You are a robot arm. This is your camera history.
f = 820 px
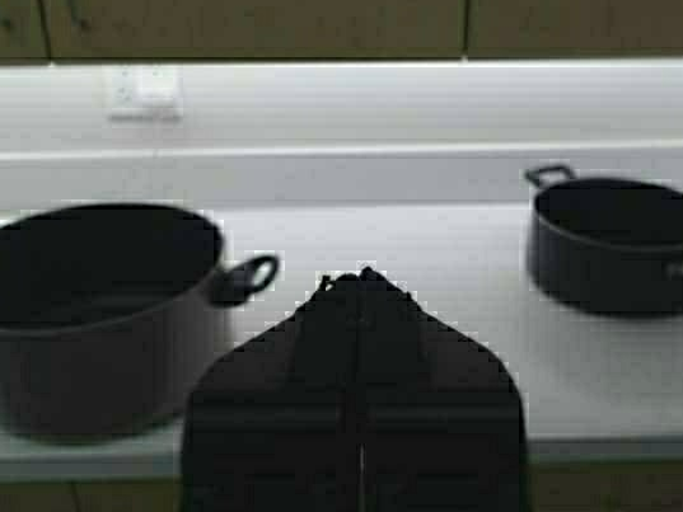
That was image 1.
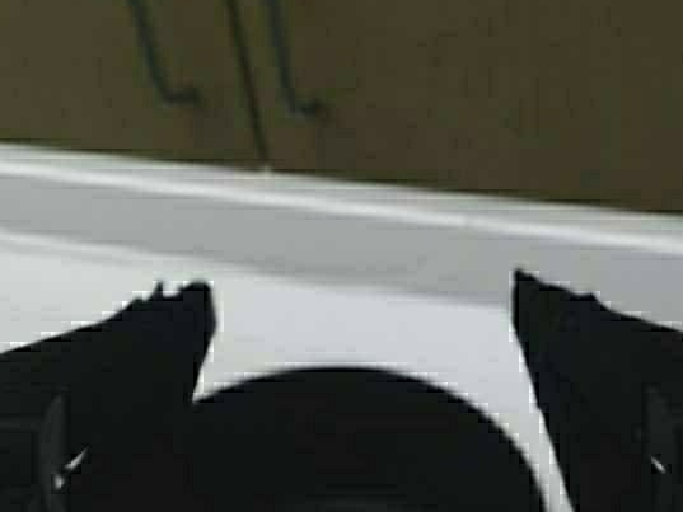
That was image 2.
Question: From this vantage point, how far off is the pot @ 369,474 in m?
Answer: 0.591 meters.

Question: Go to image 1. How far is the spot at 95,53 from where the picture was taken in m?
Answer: 0.780 meters.

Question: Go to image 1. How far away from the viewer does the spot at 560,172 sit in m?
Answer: 1.083 meters.

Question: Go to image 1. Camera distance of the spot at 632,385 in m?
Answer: 0.790 meters.

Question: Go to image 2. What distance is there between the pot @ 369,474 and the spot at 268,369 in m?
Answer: 0.174 meters.

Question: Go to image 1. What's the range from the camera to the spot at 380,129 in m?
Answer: 1.078 meters.

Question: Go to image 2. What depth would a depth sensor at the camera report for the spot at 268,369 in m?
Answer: 0.731 meters.

